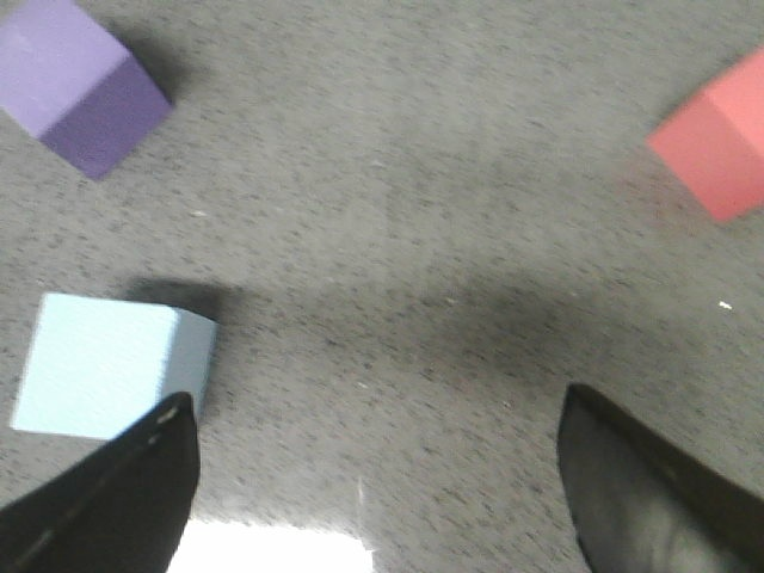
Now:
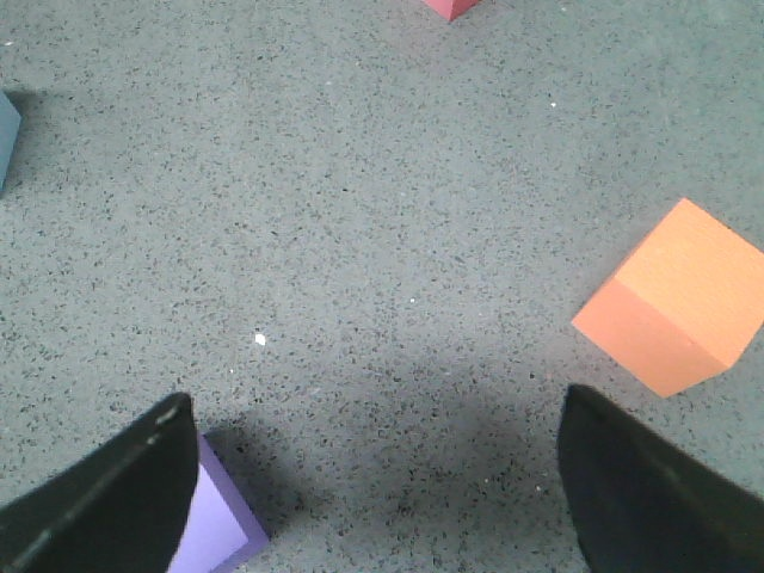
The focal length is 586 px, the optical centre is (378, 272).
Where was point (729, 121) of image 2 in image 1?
out of view
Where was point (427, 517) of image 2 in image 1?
out of view
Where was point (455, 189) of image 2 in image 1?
hidden
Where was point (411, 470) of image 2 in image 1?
out of view
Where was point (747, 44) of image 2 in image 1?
out of view
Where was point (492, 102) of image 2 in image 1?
[761, 351]
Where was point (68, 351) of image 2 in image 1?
out of view
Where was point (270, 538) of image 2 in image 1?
out of view
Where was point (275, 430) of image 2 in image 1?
out of view
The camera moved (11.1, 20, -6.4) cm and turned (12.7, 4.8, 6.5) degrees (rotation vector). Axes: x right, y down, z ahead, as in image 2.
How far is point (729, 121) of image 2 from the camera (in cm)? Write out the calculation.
In image 1: out of view, so can't triangulate
Depth ≈ 38.4 cm
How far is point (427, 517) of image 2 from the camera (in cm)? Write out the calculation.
In image 1: out of view, so can't triangulate
Depth ≈ 27.7 cm
